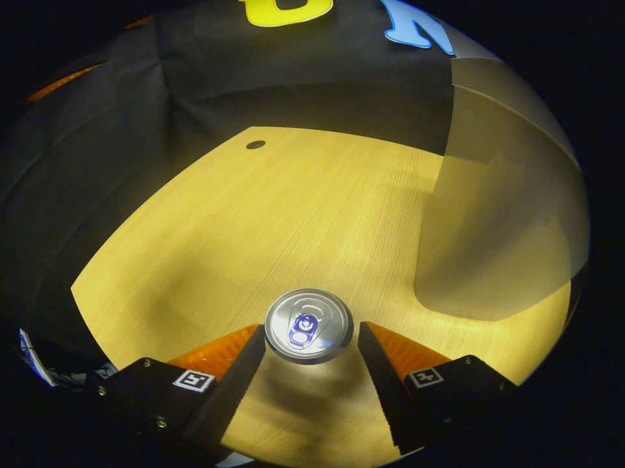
Prompt: Which one is more distant from the lens: the table at column 291, row 214 or the surface at column 241, row 185? Answer in a sentence.
Response: Of the table at column 291, row 214 and the surface at column 241, row 185, the one farther from the camera is the surface at column 241, row 185.

Prompt: Camera distance of the surface at column 385, row 225, in centimetres? Answer in a sentence.
Response: Along the camera's viewing axis, the surface at column 385, row 225 is 29.1 cm out.

Prompt: What's the distance from my viewpoint to the surface at column 194, row 370, in centimetres? Answer in a sentence.
Response: The picture puts the surface at column 194, row 370 at a depth of 6.9 cm.

Prompt: Need depth of the surface at column 383, row 197 from the camera. Answer in centimetres. Answer in a sentence.
Response: In this image, the depth of the surface at column 383, row 197 is roughly 33.1 cm.

Prompt: Tell me how far into the scene the surface at column 295, row 345 sits, measured from the camera. Answer in centimetres. Answer in a sentence.
Response: In this image, the depth of the surface at column 295, row 345 is roughly 11.4 cm.

Prompt: Compute the norm of the vector from the table at column 291, row 214 to the surface at column 301, row 185. Answer in centimetres. Answer in a sentence.
Response: The Euclidean distance from the table at column 291, row 214 to the surface at column 301, row 185 measures 8.0 cm.

Prompt: Could you estimate how much farther the surface at column 301, row 185 is from the camera than the surface at column 365, row 353, in centimetres? Answer in a sentence.
Response: The depth gap between the surface at column 365, row 353 and the farther surface at column 301, row 185 is 24.1 cm.

Prompt: distance between the surface at column 365, row 353 and the surface at column 241, row 185, in centimetres? Answer in a sentence.
Response: The vector from the surface at column 365, row 353 to the surface at column 241, row 185 has a length of 36.7 cm.

